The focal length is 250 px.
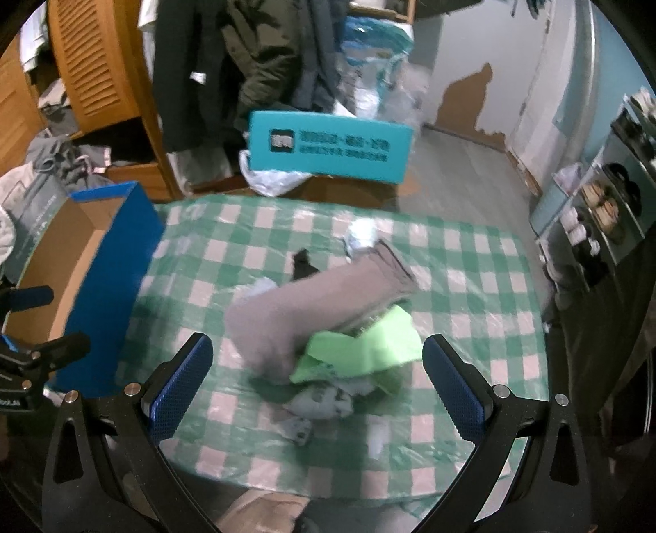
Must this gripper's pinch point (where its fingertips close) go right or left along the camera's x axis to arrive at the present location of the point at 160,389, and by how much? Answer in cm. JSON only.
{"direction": "left", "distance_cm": 5.3}

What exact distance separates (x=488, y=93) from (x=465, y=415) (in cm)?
174.1

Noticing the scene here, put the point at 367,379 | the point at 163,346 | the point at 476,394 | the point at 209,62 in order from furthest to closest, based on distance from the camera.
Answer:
the point at 209,62 > the point at 163,346 > the point at 367,379 > the point at 476,394

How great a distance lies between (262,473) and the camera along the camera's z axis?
0.621ft

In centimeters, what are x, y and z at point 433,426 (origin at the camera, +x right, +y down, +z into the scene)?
(13.5, 18.8, 23.0)

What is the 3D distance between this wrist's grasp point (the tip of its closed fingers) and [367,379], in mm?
144

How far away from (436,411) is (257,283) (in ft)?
0.873

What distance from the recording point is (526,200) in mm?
1025

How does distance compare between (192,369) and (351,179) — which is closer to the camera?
(192,369)

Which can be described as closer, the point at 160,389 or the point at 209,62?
the point at 160,389

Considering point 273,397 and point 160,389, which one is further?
point 273,397

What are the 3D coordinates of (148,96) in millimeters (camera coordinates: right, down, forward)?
(-541, -540, 538)

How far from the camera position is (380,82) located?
0.417m

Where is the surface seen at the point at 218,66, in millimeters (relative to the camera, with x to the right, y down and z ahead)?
(-223, -450, 407)

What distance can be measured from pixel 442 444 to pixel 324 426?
5.61 inches

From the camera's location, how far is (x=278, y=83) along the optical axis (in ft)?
1.330

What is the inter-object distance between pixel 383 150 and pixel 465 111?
126.8cm

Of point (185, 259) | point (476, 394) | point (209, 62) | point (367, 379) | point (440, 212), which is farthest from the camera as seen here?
point (440, 212)

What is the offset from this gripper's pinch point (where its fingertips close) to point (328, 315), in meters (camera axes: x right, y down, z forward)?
(0.009, 0.011, 0.112)

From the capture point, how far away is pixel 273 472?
0.191 meters

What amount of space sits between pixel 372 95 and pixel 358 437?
59.4cm

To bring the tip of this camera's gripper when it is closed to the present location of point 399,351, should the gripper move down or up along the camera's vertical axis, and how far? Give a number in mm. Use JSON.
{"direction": "down", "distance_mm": 60}

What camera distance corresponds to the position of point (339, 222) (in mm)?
376

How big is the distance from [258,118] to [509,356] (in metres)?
0.613

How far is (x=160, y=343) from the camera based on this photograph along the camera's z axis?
0.263 metres

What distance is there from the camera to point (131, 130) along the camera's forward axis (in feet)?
2.649

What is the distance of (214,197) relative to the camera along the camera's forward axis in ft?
1.278
